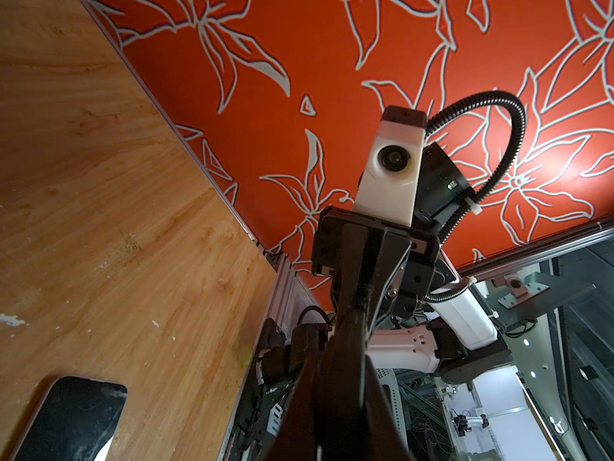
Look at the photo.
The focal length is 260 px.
If you measured from the camera, would the spot at column 230, row 185 or the spot at column 391, row 420 be closer?
The spot at column 391, row 420.

Give me the depth of the spot at column 263, row 425.
46.7 cm.

Report the depth value at the spot at column 568, row 170.
55.1 cm.

Estimate the camera's range to the spot at column 66, row 206.
33.6 cm.

If I'm looking through this camera, how far away is the spot at column 405, row 59?
49.4 cm.

What is the distance between the camera and the spot at column 76, row 380?
28.3 cm.

Checking: how far is the spot at column 391, row 420 from the spot at column 568, row 170?
79.6 cm.

